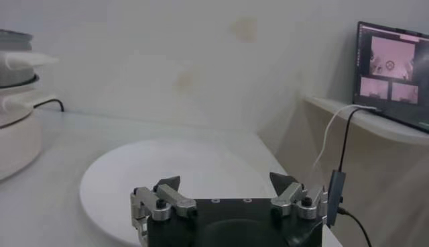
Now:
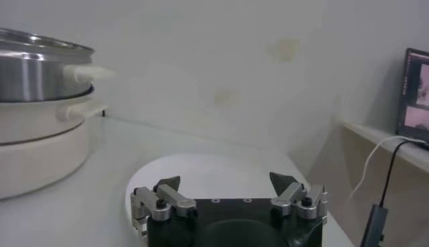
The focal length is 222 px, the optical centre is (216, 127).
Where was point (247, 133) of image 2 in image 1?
[215, 116]
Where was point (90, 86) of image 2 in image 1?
[34, 76]
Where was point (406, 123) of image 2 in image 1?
[361, 93]
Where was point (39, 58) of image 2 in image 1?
out of view
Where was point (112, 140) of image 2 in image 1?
[72, 134]
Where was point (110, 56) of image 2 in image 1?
[61, 44]
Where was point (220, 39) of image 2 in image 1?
[177, 20]
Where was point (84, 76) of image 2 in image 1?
[19, 63]
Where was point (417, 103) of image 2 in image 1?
[370, 73]
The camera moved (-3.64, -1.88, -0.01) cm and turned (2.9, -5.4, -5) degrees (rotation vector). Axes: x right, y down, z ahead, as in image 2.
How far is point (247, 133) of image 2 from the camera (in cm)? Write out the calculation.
In image 1: (215, 116)
Lens distortion: small
Without the rotation = (215, 116) rotated by (-2.9, 5.4, 5) degrees = (236, 128)
Shift in x = 236 - 247 = -11 px
Pixels from centre = 236 - 216 = 20 px
Depth = (focal length * move right - pixels from centre * move ahead) / shift = (222 * (-3.64) - 20 * (-0.01)) / (-11) = (-808.08 - (-0.2)) / (-11) = -807.88 / (-11) = 73.4 cm
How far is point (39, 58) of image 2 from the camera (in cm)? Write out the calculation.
In image 1: out of view, so can't triangulate
Depth by eye ≈ 28.8 cm
